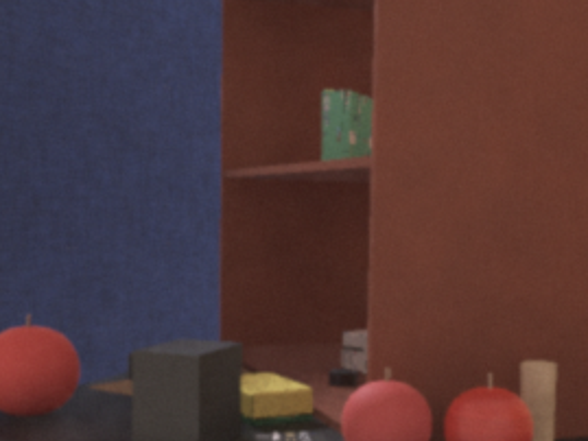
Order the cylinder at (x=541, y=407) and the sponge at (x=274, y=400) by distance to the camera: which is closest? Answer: the cylinder
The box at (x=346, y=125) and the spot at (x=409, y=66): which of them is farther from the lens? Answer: the box at (x=346, y=125)
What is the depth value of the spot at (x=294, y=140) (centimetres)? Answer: approximately 123.3 cm
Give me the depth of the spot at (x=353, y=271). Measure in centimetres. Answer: approximately 125.8 cm
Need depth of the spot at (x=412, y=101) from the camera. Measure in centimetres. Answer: approximately 73.0 cm
